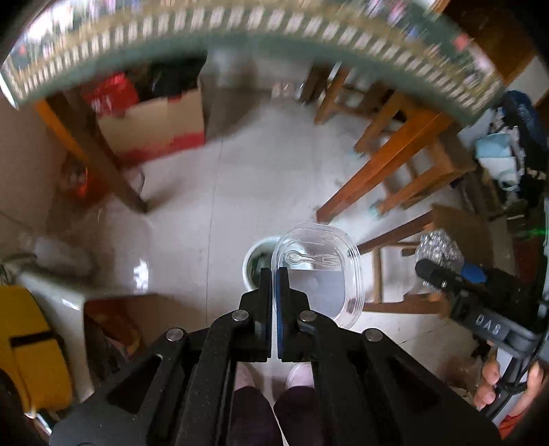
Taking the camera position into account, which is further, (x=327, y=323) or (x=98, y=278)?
(x=98, y=278)

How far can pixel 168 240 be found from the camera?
24.82 inches

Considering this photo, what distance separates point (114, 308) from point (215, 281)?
0.356 metres

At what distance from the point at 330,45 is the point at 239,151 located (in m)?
0.651

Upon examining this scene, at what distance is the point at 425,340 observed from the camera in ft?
2.358

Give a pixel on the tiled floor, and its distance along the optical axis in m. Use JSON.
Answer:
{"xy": [268, 164], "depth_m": 0.780}

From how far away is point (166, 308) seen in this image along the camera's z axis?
1.861 ft

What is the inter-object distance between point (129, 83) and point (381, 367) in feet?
2.348

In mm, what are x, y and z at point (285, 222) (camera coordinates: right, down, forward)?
(37, 3, 725)

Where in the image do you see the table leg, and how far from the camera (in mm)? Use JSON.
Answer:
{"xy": [373, 175], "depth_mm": 441}

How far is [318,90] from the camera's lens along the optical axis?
35.62 inches

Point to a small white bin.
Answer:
[252,259]

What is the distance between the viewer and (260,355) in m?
0.067

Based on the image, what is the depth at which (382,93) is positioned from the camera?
29.35 inches

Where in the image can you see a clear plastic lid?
(317, 270)

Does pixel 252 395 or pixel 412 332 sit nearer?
pixel 252 395

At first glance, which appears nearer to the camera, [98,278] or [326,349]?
[326,349]

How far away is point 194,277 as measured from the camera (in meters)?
0.616

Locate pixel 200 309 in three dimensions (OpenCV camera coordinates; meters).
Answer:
(-0.233, 0.275, 0.590)

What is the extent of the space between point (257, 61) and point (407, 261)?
3.772 feet

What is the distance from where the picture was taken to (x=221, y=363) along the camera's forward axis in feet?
0.177
